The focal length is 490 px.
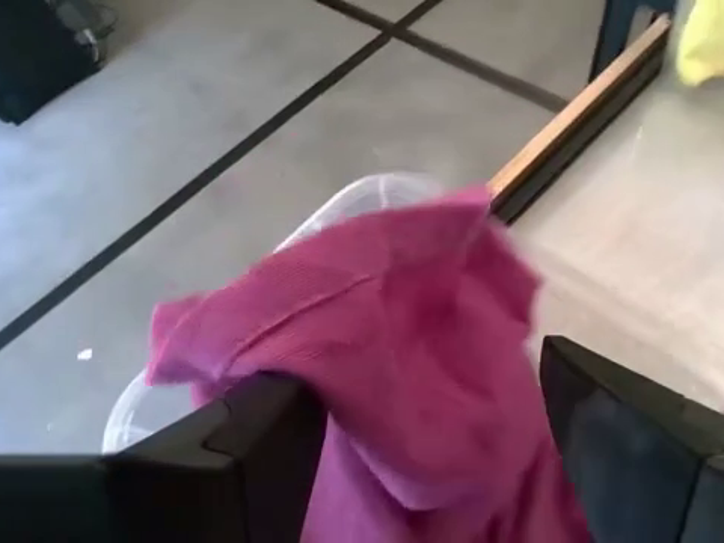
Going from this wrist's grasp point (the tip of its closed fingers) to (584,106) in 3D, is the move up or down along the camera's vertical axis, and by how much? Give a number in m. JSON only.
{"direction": "up", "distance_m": 0.166}

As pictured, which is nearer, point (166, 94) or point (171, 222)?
point (171, 222)

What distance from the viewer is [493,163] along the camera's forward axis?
59.86 inches

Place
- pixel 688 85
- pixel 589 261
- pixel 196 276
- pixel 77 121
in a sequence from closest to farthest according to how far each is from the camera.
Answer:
pixel 589 261 → pixel 688 85 → pixel 196 276 → pixel 77 121

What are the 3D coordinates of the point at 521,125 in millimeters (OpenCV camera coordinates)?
(524, -479, 1576)

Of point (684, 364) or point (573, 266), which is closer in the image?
point (684, 364)

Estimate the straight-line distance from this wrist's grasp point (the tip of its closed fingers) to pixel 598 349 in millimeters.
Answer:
263

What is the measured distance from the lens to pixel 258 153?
1.783 metres

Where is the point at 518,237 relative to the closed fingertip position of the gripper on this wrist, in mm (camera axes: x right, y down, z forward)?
(107, -47, 277)

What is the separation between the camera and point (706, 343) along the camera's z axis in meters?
0.308

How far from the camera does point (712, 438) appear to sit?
5.9 centimetres

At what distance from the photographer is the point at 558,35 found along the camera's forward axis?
176.7 cm

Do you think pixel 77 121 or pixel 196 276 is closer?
pixel 196 276

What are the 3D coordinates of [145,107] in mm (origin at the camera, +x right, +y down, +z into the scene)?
(-888, -674, 2075)

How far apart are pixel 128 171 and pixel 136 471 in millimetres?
2072

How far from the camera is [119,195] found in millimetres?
1828

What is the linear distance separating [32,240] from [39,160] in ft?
1.401

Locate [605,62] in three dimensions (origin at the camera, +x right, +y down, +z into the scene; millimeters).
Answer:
(262, -225, 506)

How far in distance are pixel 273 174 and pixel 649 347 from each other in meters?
1.528

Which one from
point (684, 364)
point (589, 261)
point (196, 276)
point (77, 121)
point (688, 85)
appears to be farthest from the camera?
point (77, 121)

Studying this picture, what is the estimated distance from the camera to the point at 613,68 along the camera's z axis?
0.436 m

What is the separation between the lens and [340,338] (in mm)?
100

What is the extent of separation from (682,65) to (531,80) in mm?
1379

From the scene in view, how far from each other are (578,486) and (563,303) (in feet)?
0.934

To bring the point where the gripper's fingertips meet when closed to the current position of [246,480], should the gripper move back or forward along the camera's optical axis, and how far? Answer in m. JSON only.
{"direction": "back", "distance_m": 0.049}

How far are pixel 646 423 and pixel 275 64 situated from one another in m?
2.198

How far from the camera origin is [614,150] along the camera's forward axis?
1.333 ft
